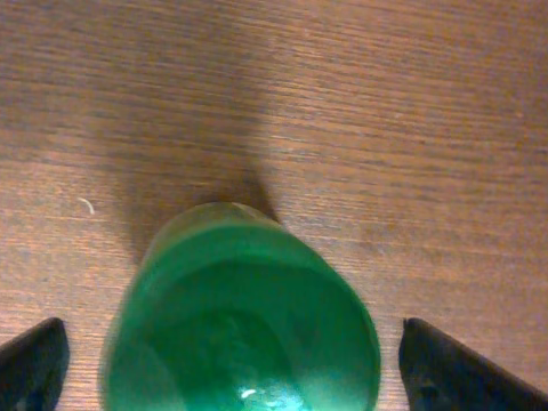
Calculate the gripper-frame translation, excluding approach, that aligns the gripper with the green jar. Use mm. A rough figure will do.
Right: 4 millimeters; up: 12 millimeters.

